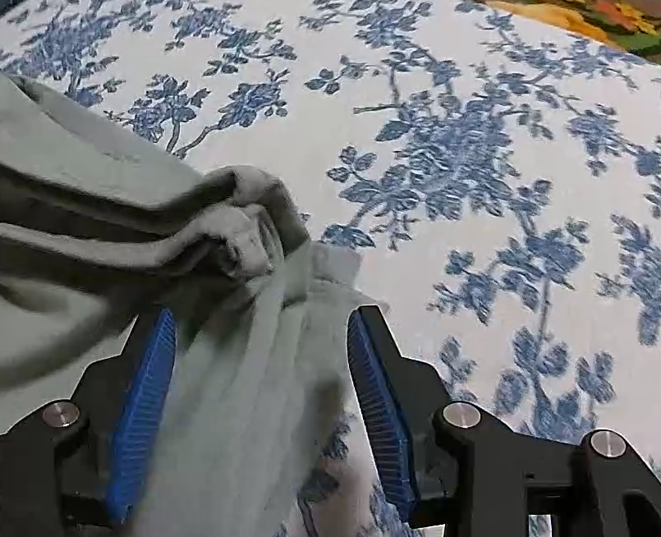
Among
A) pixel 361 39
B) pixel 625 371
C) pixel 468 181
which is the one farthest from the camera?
pixel 361 39

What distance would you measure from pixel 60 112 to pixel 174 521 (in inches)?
6.92

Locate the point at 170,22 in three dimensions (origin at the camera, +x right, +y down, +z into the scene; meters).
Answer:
(-0.091, -0.141, 0.263)

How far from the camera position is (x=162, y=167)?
184mm

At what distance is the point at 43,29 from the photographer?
260 millimetres

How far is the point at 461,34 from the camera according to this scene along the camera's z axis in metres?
0.269

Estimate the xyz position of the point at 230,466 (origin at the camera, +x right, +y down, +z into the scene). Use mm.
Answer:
(-24, 51, 121)

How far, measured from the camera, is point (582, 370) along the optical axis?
0.157 meters

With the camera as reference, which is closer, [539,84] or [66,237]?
[66,237]

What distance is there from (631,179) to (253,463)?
0.201 metres

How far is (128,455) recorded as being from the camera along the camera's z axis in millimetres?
77

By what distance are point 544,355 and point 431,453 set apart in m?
0.097

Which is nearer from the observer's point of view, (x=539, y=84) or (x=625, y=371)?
(x=625, y=371)

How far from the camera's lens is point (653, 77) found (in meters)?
0.262

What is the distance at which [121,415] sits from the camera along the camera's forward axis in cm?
8.0

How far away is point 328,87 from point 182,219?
119mm

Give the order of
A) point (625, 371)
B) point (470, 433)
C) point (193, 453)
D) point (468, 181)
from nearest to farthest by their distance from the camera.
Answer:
point (470, 433) < point (193, 453) < point (625, 371) < point (468, 181)

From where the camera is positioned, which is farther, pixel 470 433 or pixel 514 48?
pixel 514 48

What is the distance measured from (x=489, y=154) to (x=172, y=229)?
0.138 meters

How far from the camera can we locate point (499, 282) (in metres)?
0.175

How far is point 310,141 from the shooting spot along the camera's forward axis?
0.687ft

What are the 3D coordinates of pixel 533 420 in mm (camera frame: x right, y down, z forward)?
(63, 49, 147)

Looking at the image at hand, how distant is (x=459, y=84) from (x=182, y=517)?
22.1cm
